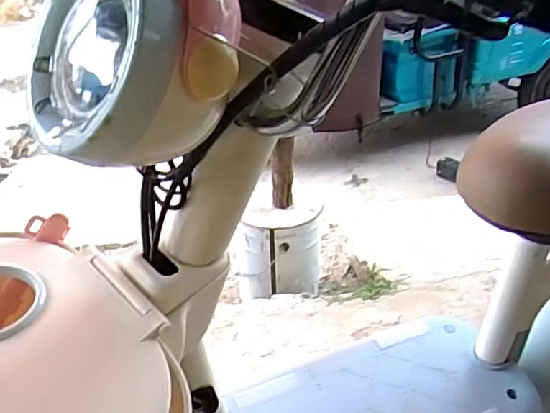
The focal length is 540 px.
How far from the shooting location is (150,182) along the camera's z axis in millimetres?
454

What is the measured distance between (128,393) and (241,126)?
0.209 meters

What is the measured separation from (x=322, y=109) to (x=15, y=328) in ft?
0.948

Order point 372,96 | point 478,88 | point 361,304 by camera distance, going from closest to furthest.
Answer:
point 361,304
point 372,96
point 478,88

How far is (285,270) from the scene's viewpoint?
1600 millimetres

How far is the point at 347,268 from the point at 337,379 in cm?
104.1

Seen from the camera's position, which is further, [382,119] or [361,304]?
[382,119]

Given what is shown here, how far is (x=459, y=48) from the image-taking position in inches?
99.09

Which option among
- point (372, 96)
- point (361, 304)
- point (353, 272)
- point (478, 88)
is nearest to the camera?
point (361, 304)

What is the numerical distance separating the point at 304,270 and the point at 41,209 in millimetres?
1673

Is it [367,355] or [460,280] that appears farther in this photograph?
[460,280]

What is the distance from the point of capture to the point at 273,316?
1.468 metres

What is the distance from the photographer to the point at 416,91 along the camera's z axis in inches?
102.74

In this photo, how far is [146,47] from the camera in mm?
287

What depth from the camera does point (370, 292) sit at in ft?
5.041

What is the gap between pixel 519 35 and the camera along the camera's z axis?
96.57 inches

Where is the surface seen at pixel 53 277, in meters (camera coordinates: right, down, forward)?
(-0.190, 0.061, 0.460)

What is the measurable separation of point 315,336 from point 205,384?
83.4cm

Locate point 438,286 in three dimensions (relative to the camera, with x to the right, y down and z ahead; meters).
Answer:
(0.471, 0.228, 1.544)

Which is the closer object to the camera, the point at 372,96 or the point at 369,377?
the point at 369,377

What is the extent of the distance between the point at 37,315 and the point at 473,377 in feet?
2.206

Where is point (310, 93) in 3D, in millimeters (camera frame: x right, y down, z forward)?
(23, -73, 348)

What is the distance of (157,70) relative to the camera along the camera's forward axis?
294 millimetres
